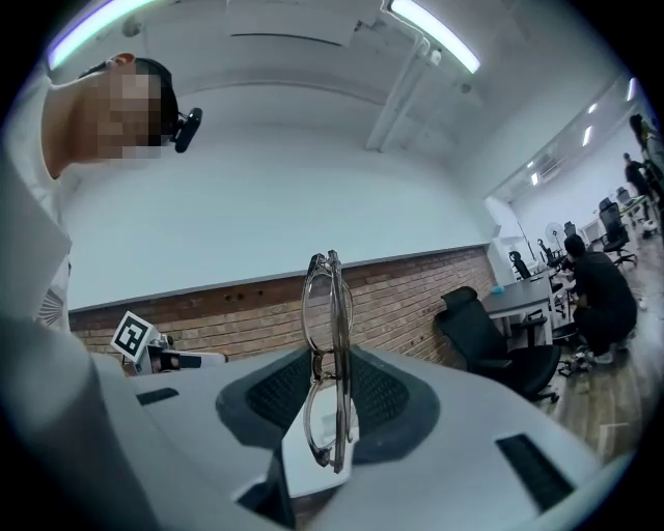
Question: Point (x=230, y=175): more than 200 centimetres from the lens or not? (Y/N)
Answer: N

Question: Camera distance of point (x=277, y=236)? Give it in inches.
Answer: 34.2 inches.

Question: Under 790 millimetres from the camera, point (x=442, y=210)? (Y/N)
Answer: N

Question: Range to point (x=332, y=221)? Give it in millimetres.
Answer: About 1016 millimetres from the camera.

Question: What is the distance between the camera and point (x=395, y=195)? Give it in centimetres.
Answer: That's 134.0 centimetres.

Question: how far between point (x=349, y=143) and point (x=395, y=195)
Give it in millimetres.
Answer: My estimate is 829 millimetres.

